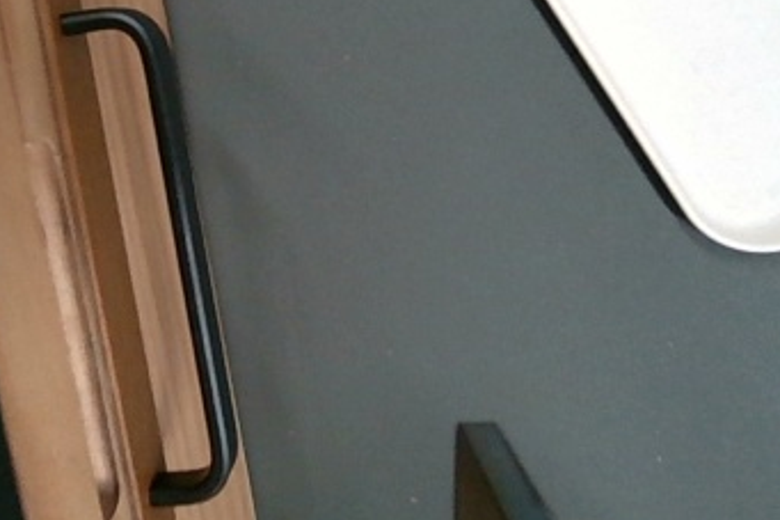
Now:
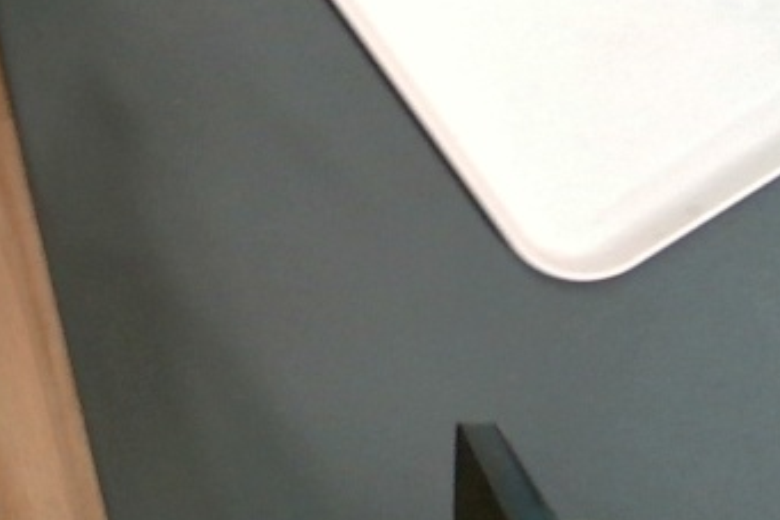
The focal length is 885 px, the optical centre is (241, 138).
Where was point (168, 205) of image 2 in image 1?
[331, 158]
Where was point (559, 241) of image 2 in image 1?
[732, 212]
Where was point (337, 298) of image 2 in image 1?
[497, 259]
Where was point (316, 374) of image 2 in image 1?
[470, 332]
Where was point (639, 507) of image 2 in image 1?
out of view
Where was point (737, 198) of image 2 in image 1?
out of view
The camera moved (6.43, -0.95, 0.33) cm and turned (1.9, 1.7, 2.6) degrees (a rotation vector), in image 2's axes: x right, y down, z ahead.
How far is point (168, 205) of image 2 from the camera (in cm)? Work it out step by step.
Match in image 1: (331, 158)
Lens distortion: small
With the camera's turn undone = (331, 158) rotated by (-1.9, -1.7, -2.6) degrees = (306, 184)
Disparity in x = 306 - 168 = 138 px
Pixels from centre = 306 - 241 = 65 px
Depth = (focal length × move right - pixels from centre × move ahead) / disparity = (885 × 6.43 - 65 × 0.33) / 138 = (5690.55 - 21.45) / 138 = 5669.1 / 138 = 41.1 cm
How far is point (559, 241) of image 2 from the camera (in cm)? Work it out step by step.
Match in image 1: (732, 212)
Lens distortion: small
With the camera's turn undone = (732, 212) rotated by (-1.9, -1.7, -2.6) degrees = (703, 219)
Disparity in x = 703 - 559 = 144 px
Pixels from centre = 703 - 241 = 462 px
Depth = (focal length × move right - pixels from centre × move ahead) / disparity = (885 × 6.43 - 462 × 0.33) / 144 = (5690.55 - 152.46) / 144 = 5538.09 / 144 = 38.5 cm
